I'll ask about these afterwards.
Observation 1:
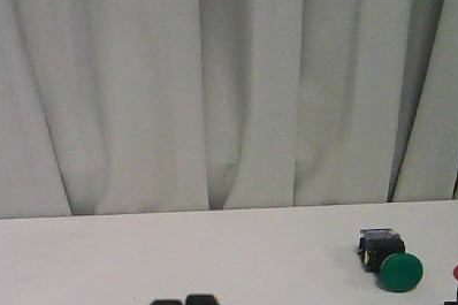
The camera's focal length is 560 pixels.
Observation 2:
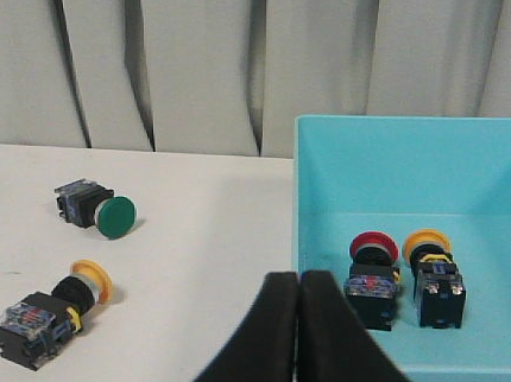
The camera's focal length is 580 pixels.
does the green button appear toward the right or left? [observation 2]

left

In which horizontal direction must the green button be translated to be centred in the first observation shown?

left

